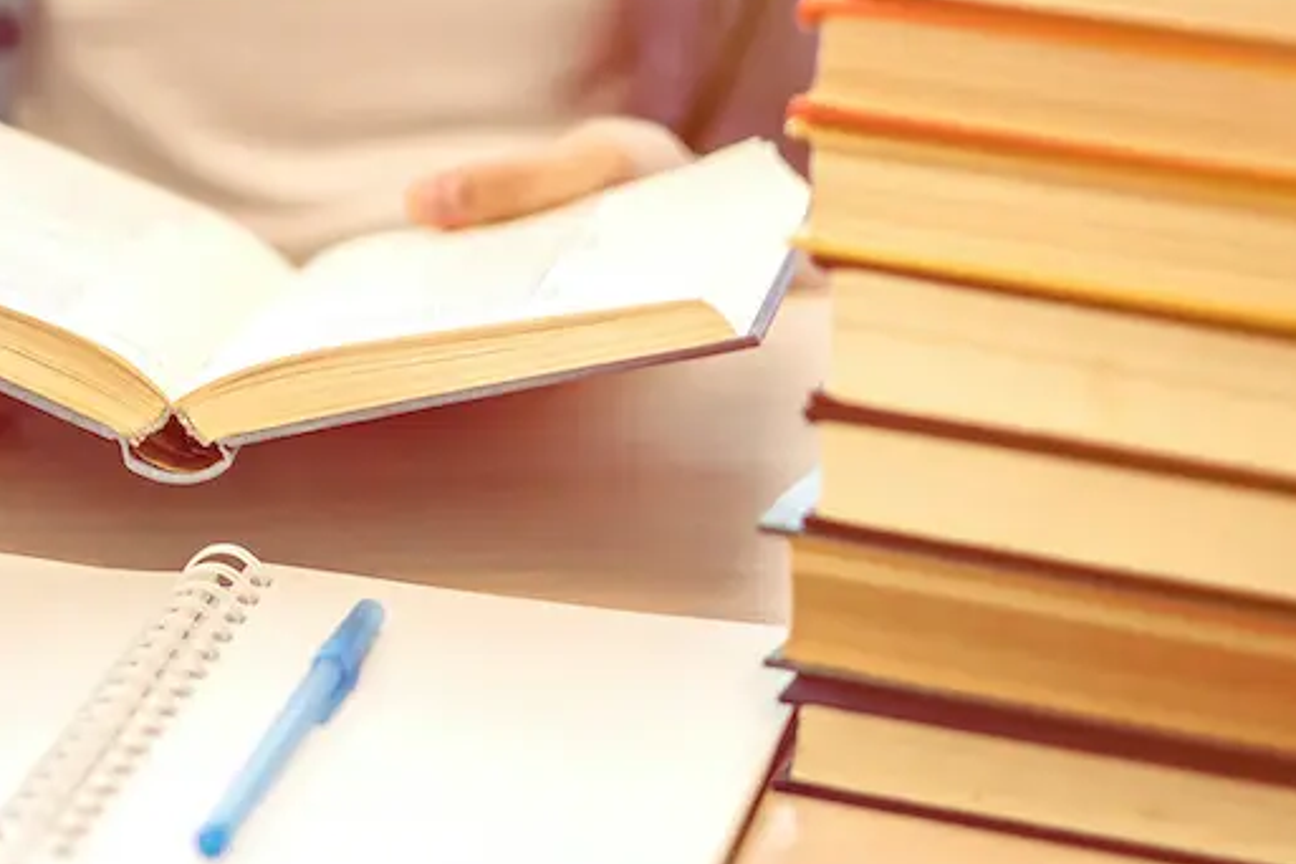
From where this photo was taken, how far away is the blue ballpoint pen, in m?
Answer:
approximately 0.904 meters
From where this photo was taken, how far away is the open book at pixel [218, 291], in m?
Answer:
approximately 1.070 meters
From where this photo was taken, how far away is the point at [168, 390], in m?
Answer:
approximately 0.985 meters
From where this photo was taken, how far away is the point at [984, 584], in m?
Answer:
approximately 0.864 meters
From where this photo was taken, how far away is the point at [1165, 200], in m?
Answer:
approximately 0.830 meters
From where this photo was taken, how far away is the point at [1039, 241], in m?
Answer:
approximately 0.840 meters
